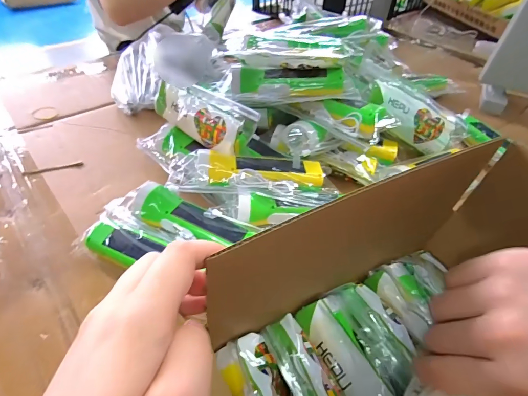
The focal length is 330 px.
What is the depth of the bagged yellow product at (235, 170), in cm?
42.9
